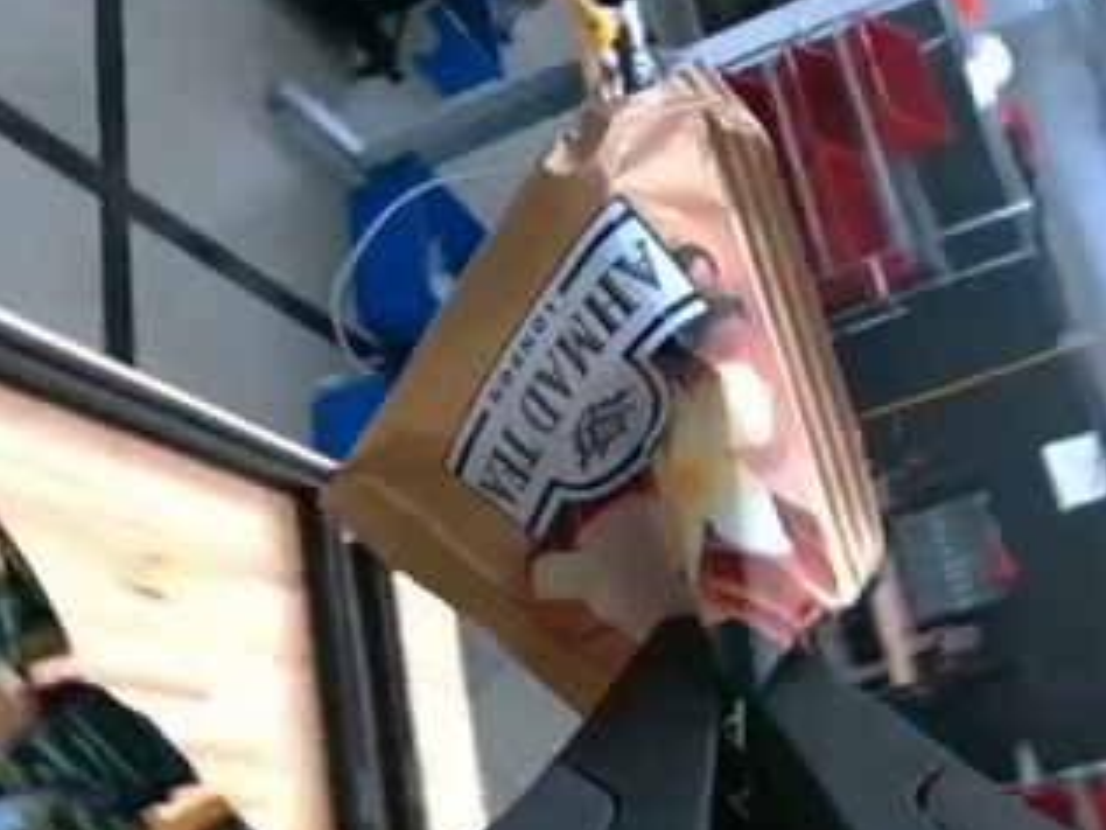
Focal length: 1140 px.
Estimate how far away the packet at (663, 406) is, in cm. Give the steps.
Actual size: about 4.9 cm
Edges: (472, 259), (872, 567)
Size in pixels = sqrt((872 - 472)^2 + (567 - 259)^2) = 505 px
Distance from the camera = focal length * actual size / size in pixels = 1140 * 4.9 / 505 = 11.1 cm
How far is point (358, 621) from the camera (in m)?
0.71
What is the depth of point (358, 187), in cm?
290.4
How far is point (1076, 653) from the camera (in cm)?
437.2
